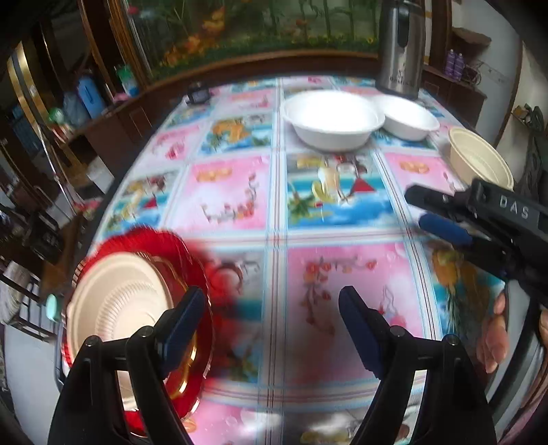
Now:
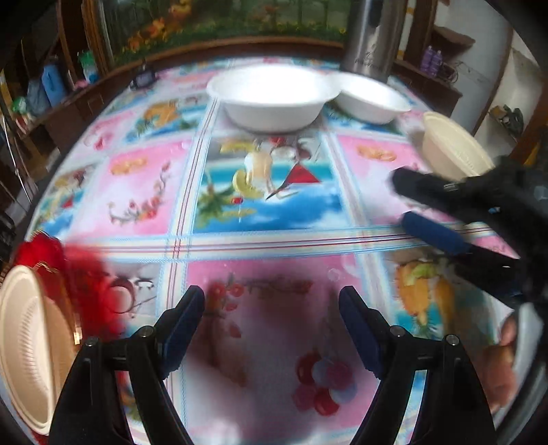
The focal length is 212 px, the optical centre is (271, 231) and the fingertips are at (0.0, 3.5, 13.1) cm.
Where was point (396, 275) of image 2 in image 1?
[432, 258]
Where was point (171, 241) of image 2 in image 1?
[271, 234]
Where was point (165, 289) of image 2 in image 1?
[270, 269]
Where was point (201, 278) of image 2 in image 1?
[299, 260]
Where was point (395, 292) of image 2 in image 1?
[432, 270]
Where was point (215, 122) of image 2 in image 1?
[285, 141]
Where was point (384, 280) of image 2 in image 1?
[425, 261]
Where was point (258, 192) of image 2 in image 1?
[333, 199]
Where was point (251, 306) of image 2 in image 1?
[337, 278]
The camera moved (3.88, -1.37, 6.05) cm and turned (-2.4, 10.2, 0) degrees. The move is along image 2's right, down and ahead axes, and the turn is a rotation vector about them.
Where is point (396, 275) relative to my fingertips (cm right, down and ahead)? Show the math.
In image 1: (432, 258)
Lens distortion: large, but it mostly cancels out here
Corrected for the turn = (432, 258) rotated by (2.4, -10.2, 0) degrees = (379, 247)
Disparity in y = 247 - 275 = -28 px
Pixels from centre = 247 - 231 = 16 px
Depth = (focal length · move down - pixels from centre · move ahead) / disparity = (212 · (-1.37) - 16 · 6.05) / (-28) = (-290.44 - 96.8) / (-28) = -387.24 / (-28) = 13.8 cm
Right of the camera ≈ 9.4 cm
Down from the camera ≈ 3.3 cm
From the fingertips = (right, down, depth) - fingertips = (9.4, 3.3, 13.8) - (0.0, 3.5, 13.1) = (9.4, -0.2, 0.7) cm
Between the fingers? no
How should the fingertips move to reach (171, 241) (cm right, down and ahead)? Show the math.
In image 1: (271, 234)
Lens distortion: too large to triangulate
Depth by eye ≈ 15.0 cm
Right of the camera ≈ -7.7 cm
Down from the camera ≈ 0.7 cm
From the fingertips = (right, down, depth) - fingertips = (-7.7, 0.7, 15.0) - (0.0, 3.5, 13.1) = (-7.7, -2.8, 1.9) cm
Between the fingers? no
